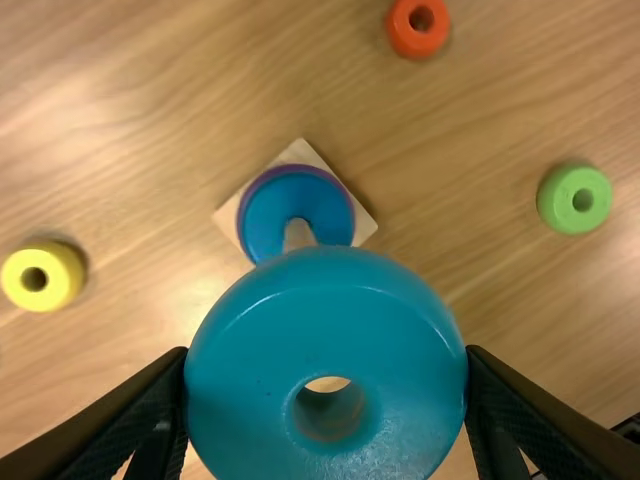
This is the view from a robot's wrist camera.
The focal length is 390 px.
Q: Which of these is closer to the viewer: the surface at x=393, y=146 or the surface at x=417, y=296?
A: The surface at x=417, y=296.
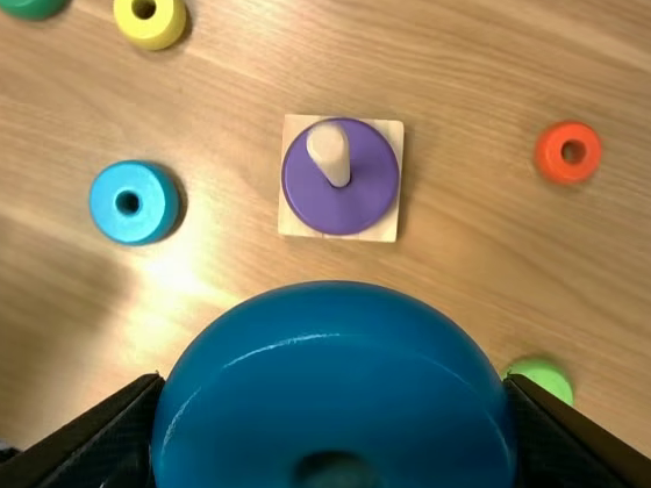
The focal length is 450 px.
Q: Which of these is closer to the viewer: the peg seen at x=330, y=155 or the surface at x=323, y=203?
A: The peg seen at x=330, y=155.
